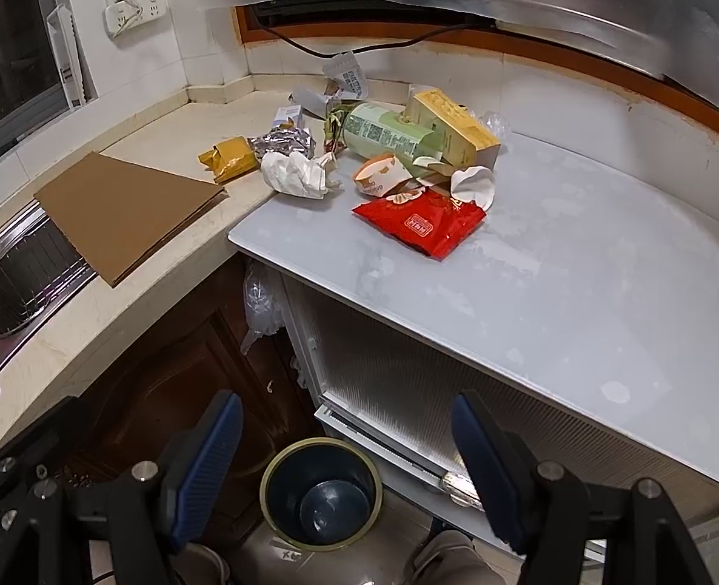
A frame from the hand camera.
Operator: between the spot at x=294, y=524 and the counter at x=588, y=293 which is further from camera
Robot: The spot at x=294, y=524 sits farther back.
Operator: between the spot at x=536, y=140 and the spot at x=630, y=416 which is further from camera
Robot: The spot at x=536, y=140 sits farther back.
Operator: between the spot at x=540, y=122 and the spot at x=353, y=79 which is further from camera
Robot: The spot at x=353, y=79 sits farther back.
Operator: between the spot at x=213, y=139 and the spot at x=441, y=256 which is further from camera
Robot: The spot at x=213, y=139 sits farther back.
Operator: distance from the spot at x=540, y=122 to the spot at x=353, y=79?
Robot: Estimated: 29.6cm.
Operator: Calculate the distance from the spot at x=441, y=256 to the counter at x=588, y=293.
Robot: Roughly 13.0cm.
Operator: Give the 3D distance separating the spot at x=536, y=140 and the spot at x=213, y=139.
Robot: Around 49.7cm.
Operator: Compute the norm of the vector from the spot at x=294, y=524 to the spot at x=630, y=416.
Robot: I get 78.7cm.
